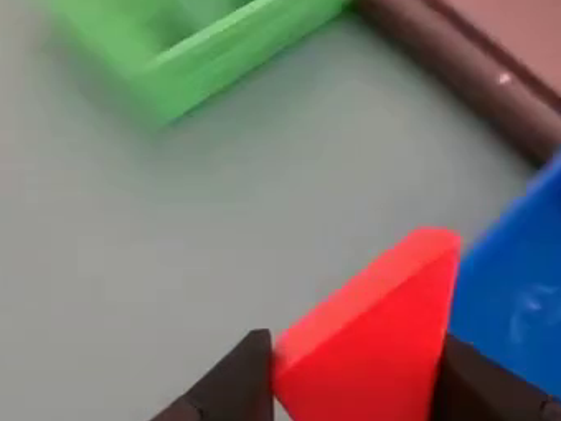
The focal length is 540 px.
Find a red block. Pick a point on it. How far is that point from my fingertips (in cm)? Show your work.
Where the fingertips would meet: pixel (343, 351), depth ≈ 10.9 cm
Red block: pixel (370, 355), depth ≈ 8.2 cm
Forward = object depth − fingertip depth = 8.2 − 10.9 = -2.7 cm
Right of the fingertips ≈ 0.1 cm
Down from the fingertips ≈ -0.4 cm
Distance = √(forward² + right² + down²) = √((-2.7)² + 0.1² + (-0.4)²) = 2.7 cm
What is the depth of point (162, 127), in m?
0.238
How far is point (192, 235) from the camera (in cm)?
21.9
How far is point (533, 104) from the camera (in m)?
0.257
